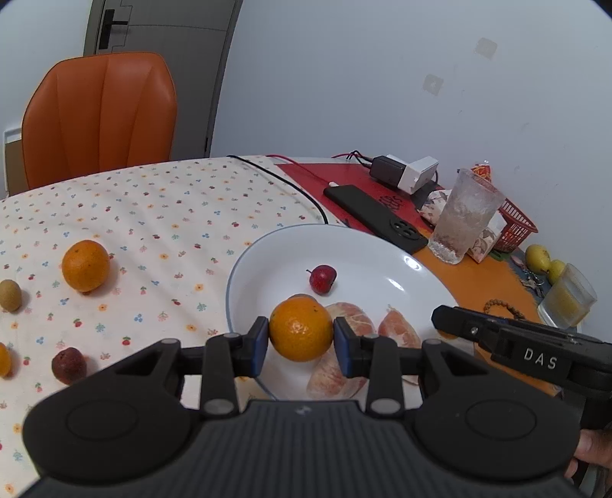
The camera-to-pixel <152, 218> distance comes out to 11.1 inches.
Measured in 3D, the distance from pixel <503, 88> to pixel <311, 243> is 27.2 inches.
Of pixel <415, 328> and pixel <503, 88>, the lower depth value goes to pixel <415, 328>.
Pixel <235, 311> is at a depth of 7.1 inches.
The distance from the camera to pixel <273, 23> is 41.7 inches.
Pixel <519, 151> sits 20.5 inches from the camera.
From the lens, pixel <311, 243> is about 10.7 inches away.
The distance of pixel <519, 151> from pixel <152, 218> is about 30.5 inches.
